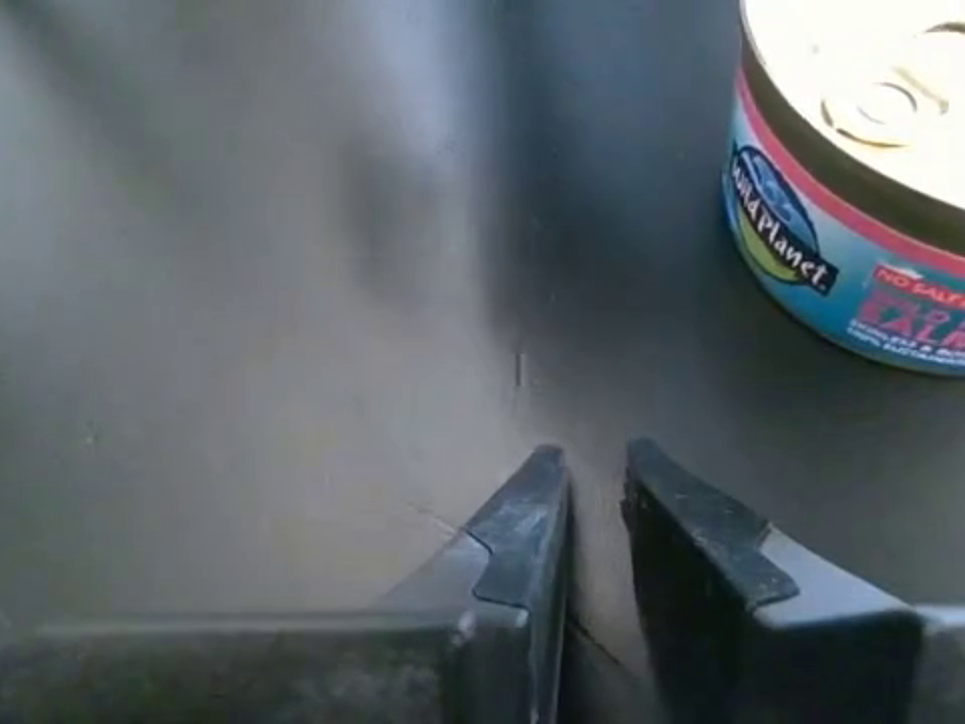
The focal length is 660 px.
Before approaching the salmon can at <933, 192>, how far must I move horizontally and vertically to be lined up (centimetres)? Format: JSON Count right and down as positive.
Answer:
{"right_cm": 3.3, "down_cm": -4.8}
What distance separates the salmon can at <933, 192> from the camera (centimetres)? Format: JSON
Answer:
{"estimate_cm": 7.2}
